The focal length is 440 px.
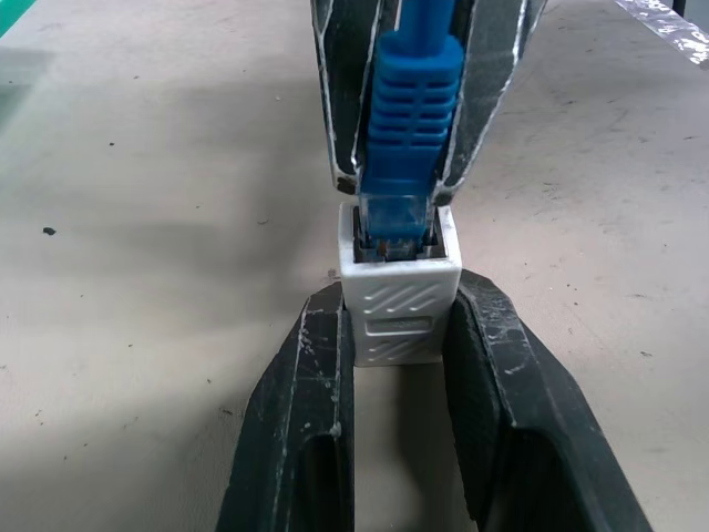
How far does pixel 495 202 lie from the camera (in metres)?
0.123

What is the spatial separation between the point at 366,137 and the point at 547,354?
4.3 cm

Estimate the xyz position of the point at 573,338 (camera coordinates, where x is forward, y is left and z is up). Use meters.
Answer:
(0.094, -0.047, -0.015)

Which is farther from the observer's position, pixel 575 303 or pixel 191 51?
pixel 191 51

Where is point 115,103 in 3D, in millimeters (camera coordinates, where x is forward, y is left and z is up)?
(162, 90, 62)

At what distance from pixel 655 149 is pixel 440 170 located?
110mm

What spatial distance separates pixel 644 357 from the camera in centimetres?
9.0

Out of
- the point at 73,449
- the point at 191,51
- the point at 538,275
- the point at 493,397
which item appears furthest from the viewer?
the point at 191,51

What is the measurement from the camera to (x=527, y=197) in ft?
0.403

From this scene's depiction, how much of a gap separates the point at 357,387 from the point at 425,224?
3.8 cm

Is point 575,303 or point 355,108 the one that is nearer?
point 355,108

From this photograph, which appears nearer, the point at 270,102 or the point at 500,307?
the point at 500,307

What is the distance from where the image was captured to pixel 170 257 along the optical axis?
11.2 centimetres

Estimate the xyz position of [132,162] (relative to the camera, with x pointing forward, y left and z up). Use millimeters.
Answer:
(139, 71, 34)

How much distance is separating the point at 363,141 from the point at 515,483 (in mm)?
54

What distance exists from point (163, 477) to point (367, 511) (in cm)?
3.8

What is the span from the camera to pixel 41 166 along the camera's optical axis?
0.455 feet

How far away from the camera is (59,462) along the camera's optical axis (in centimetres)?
8.2

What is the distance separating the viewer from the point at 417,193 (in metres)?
0.068

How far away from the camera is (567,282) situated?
10.4 centimetres

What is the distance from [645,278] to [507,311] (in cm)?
5.2

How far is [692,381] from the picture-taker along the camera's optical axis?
0.283ft

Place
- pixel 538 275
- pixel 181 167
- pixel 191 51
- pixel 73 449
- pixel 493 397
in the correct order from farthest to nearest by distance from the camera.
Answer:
pixel 191 51, pixel 181 167, pixel 538 275, pixel 73 449, pixel 493 397
